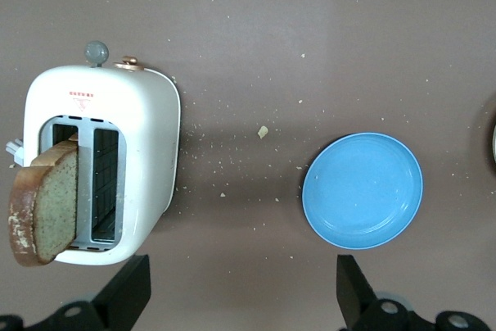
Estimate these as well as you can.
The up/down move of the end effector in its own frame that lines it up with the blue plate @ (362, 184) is 4.2 cm down.
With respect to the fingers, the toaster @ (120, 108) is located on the left.
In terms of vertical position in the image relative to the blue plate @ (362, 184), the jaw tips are further down.
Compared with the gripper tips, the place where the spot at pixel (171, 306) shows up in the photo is lower.
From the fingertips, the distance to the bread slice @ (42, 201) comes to 21.9 cm.
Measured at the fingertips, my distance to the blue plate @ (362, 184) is 40.5 cm.
